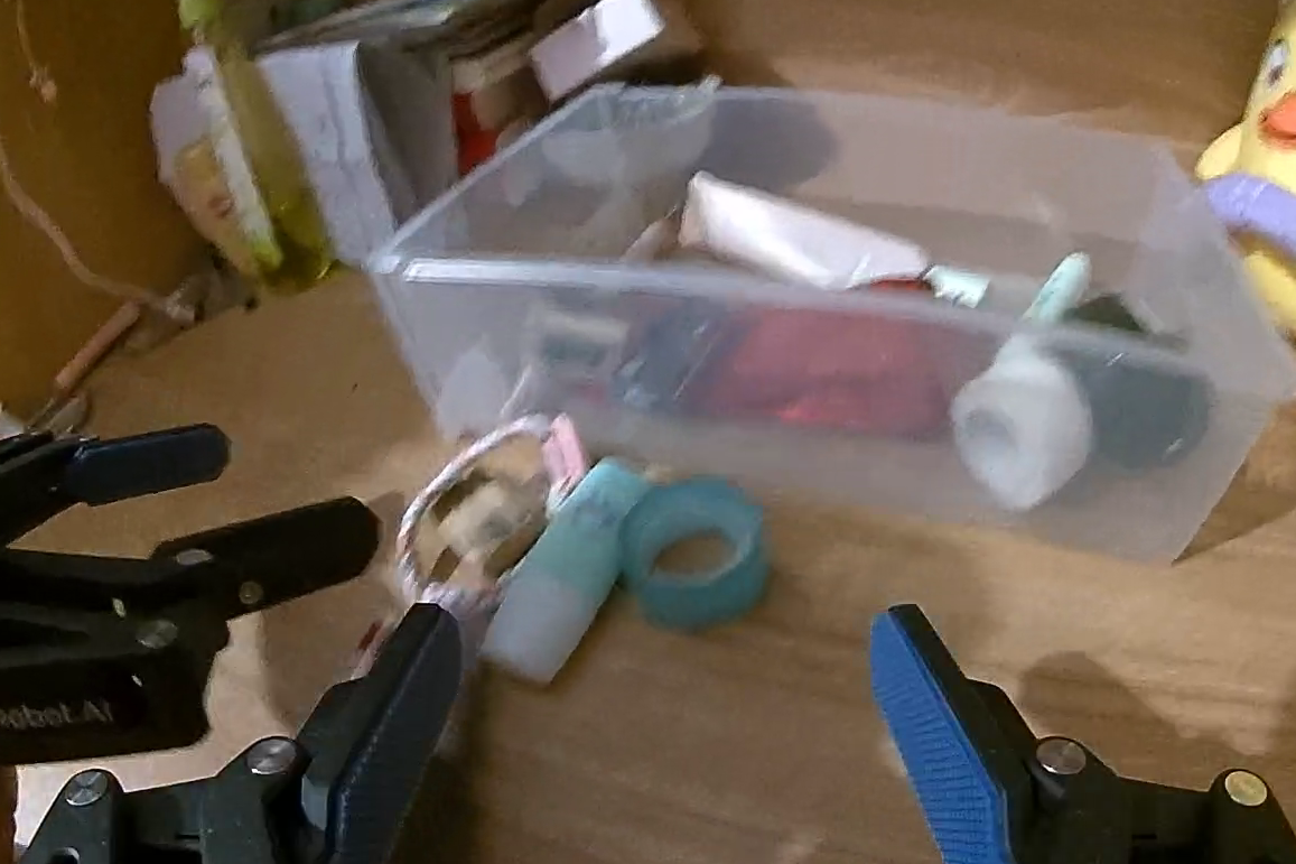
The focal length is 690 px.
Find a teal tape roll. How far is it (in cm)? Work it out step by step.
Pixel: (701, 504)
Endpoints: (685, 480), (703, 627)
Size in the image = sqrt((703 - 685)^2 + (627 - 480)^2) = 148 px
Physical size ≈ 4.1 cm
Distance from the camera = focal length * physical size / size in the image = 690 * 4.1 / 148 = 19.1 cm
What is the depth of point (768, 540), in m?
0.195
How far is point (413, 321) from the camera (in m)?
0.206
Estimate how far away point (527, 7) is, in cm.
31.1
